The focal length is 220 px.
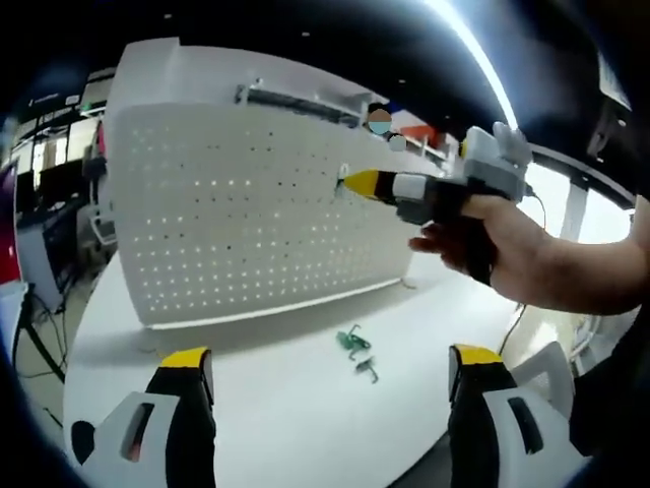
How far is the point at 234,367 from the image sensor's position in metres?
0.278

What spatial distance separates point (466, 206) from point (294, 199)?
0.269 meters

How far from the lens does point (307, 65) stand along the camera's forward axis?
219.8cm

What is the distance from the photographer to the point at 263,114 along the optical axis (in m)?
0.262

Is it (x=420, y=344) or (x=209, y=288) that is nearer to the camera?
(x=209, y=288)

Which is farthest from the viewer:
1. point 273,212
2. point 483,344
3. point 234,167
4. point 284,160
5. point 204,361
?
point 483,344

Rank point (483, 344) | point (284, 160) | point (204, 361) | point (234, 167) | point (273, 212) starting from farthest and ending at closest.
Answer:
1. point (483, 344)
2. point (273, 212)
3. point (284, 160)
4. point (234, 167)
5. point (204, 361)

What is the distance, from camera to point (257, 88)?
1657mm

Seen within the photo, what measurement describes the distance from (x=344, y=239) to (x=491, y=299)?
61.4cm

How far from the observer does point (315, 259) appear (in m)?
0.429

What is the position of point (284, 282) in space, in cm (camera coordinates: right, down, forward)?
(-8.5, 6.4, 40.9)

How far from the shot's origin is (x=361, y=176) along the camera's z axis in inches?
8.22

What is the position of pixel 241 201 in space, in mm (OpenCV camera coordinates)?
(-132, -71, 302)

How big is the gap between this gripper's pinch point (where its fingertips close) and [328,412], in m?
0.210

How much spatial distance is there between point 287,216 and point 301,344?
0.741ft

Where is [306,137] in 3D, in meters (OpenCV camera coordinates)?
(-0.036, -0.179, 0.315)

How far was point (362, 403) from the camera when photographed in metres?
0.258

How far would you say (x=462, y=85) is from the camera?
6.729 ft

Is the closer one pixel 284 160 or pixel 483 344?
pixel 284 160

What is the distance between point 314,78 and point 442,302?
3159 millimetres

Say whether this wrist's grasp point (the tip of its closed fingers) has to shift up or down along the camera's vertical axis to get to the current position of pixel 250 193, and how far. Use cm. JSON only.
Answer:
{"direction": "up", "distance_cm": 13.4}

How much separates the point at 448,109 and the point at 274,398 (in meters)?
4.458

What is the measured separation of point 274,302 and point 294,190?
22.1cm

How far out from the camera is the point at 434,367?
33.1 centimetres

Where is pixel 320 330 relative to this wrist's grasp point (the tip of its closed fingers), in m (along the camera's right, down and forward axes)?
(-0.013, 0.108, 0.275)

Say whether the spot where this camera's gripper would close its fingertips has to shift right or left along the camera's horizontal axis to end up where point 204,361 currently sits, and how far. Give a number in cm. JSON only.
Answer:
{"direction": "left", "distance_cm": 5.9}

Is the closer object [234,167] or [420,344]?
[234,167]
